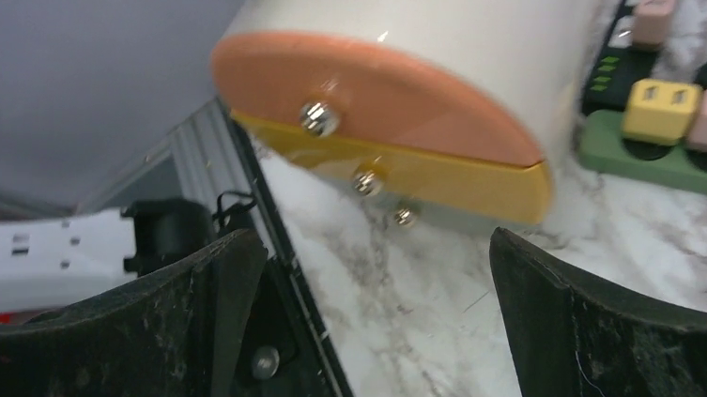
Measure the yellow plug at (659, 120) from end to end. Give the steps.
Physical span ≈ 4.8 cm
Edge pixels: (655, 144), (666, 82)
Apparent span = √((666 − 655)² + (144 − 82)²) = 63 px
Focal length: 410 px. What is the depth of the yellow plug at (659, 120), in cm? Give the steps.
Depth = focal length × physical span / apparent span = 410 × 4.8 / 63 = 31.2 cm
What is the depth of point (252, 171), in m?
0.511
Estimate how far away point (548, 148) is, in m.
0.202
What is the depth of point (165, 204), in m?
0.338
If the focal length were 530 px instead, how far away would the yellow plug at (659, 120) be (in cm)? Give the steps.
Depth = focal length × physical span / apparent span = 530 × 4.8 / 63 = 40.4 cm
